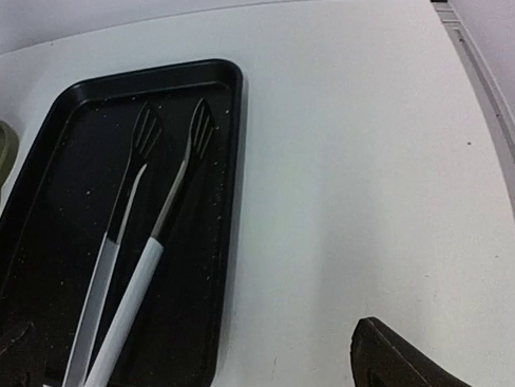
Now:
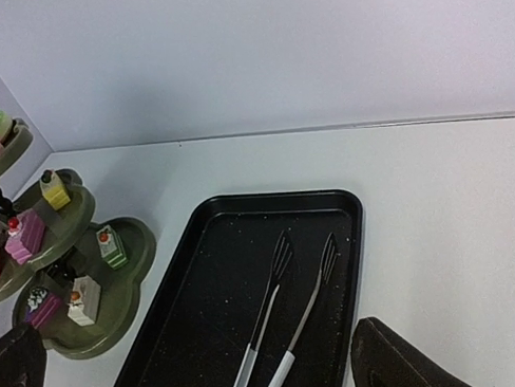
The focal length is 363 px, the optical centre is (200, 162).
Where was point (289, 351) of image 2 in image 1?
[153, 238]
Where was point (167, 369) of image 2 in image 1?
[26, 280]
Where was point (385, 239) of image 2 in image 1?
[272, 109]
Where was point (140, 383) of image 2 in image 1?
[0, 300]
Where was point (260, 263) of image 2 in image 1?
[126, 147]
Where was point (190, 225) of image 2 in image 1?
[50, 116]
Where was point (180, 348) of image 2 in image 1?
[40, 253]
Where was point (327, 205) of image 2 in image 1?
[203, 78]
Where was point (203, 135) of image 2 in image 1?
[77, 32]
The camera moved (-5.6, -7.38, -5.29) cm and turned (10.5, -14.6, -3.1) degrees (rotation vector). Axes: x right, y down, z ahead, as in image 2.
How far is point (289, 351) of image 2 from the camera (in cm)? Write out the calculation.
In image 1: (153, 238)
Lens distortion: too large to triangulate
Depth ≈ 30.0 cm
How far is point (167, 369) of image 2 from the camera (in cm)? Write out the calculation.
In image 1: (26, 280)
Lens distortion: too large to triangulate
Depth ≈ 37.3 cm
